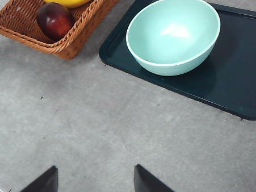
Operator: For a two-finger grasp, how wide is the bowl near 173,33? Give it in cm. A rough figure will do.
Robot: 12 centimetres
Operator: Next, the distance between the bowl near 173,33 and the plum near 55,21. Give it in cm. A rough figure will do.
Robot: 20 centimetres
